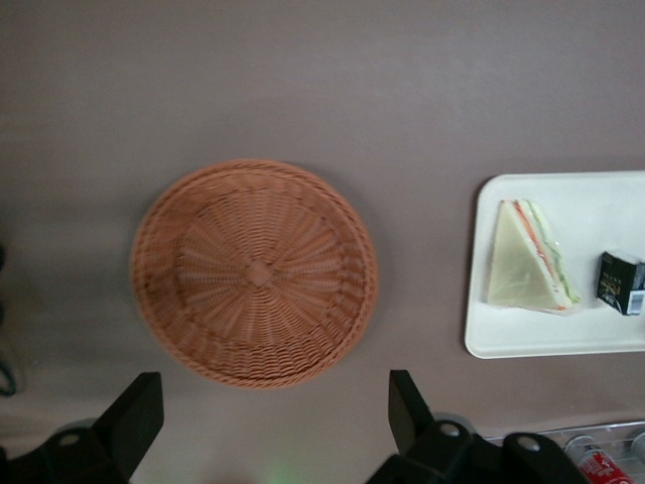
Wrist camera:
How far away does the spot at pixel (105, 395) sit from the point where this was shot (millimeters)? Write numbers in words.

Five hundred seventy millimetres.

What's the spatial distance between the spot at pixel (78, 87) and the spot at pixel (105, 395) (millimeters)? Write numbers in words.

Four hundred twenty-three millimetres.

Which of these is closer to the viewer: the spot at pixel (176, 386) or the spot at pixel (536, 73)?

The spot at pixel (536, 73).

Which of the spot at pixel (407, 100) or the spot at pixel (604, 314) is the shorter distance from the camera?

The spot at pixel (407, 100).

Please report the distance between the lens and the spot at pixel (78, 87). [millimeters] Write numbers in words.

Four hundred forty-nine millimetres.

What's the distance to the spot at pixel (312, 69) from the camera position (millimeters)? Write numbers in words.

Four hundred fifty-four millimetres.

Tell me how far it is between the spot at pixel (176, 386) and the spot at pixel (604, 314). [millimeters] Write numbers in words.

Six hundred thirty-five millimetres.

